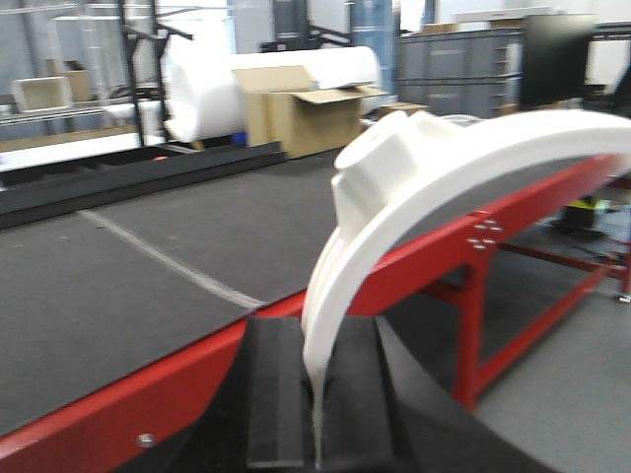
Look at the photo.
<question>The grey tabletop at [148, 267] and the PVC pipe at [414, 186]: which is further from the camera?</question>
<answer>the grey tabletop</answer>
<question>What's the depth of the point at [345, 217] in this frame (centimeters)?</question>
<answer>10.8 cm</answer>
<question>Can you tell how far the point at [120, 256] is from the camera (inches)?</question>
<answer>38.5 in</answer>
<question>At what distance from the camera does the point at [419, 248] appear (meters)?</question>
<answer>0.991 m</answer>
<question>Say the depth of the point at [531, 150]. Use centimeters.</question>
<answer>9.0 cm</answer>
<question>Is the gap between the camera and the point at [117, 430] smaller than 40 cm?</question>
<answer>no</answer>
